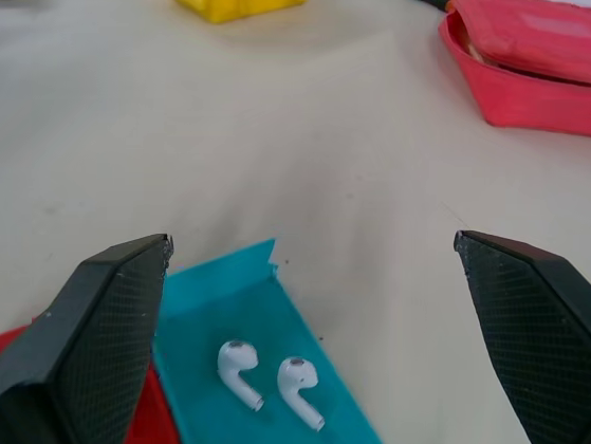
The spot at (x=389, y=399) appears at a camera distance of 7.8in.
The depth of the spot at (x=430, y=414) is 7.7in.
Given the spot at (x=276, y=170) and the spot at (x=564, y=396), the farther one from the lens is the spot at (x=276, y=170).
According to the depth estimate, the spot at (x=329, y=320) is 8.9in from the camera.
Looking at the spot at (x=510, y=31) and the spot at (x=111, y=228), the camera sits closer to the spot at (x=111, y=228).
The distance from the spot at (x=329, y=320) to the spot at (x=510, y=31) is 14.4in.
